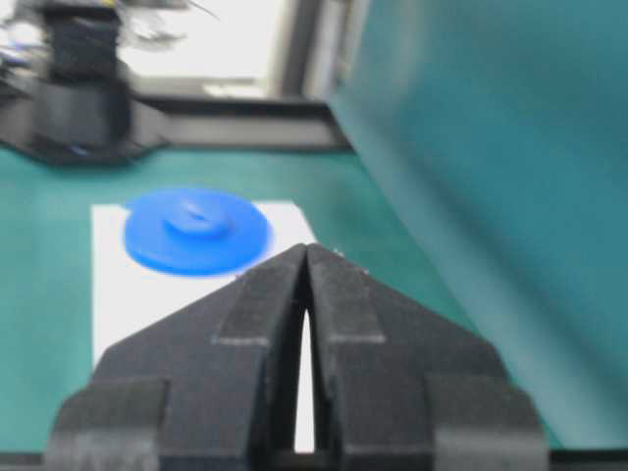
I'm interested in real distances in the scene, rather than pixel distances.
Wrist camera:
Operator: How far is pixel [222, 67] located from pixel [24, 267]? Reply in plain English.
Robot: The distance separating pixel [222, 67] and pixel [24, 267] is roughly 782 millimetres.
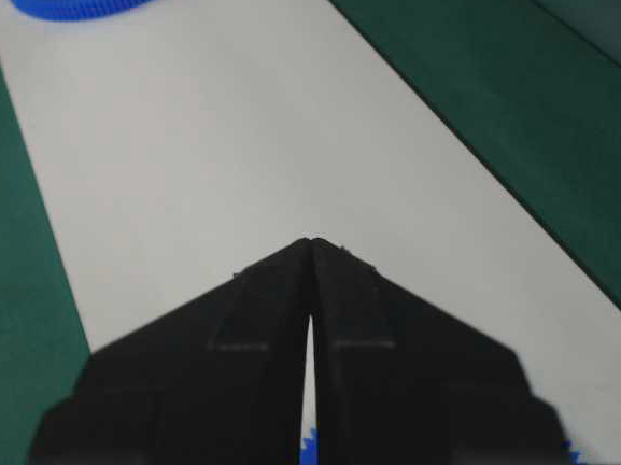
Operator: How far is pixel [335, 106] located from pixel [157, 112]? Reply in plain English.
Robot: The distance separating pixel [335, 106] and pixel [157, 112] is roughly 115 millimetres.
